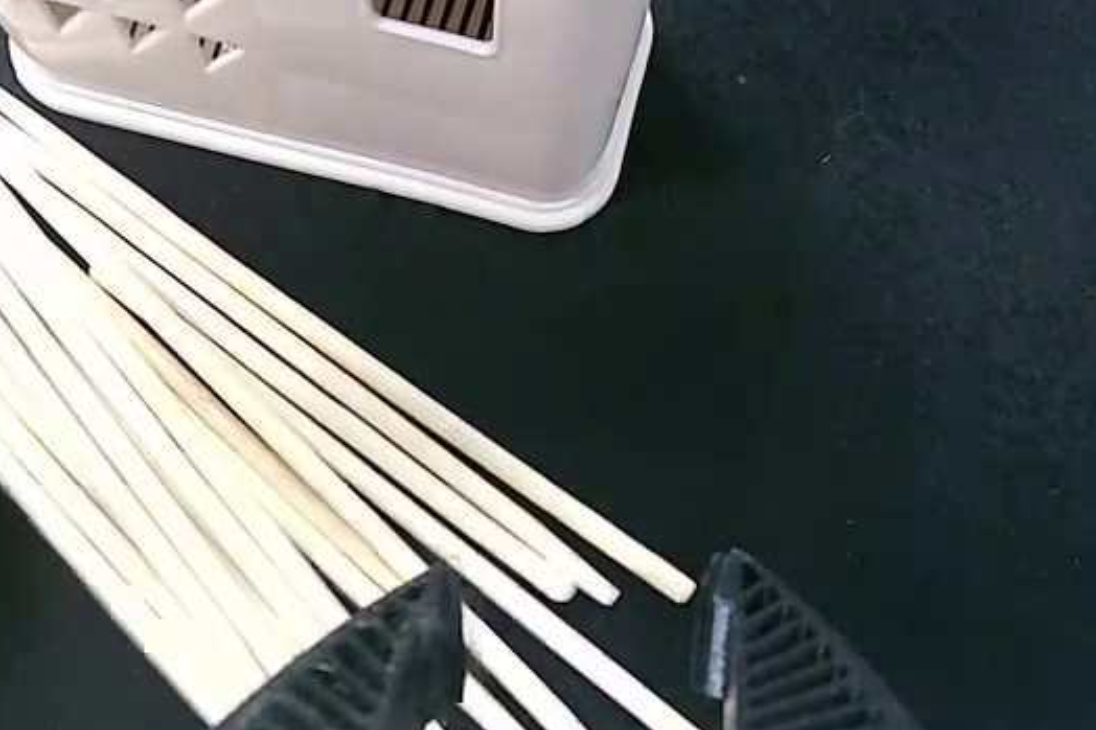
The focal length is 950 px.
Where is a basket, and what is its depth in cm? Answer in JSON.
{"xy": [337, 76], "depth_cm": 18.2}
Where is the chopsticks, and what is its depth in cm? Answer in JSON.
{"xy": [191, 444], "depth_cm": 20.0}
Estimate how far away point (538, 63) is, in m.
0.163
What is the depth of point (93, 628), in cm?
19.4
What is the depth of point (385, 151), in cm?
20.5
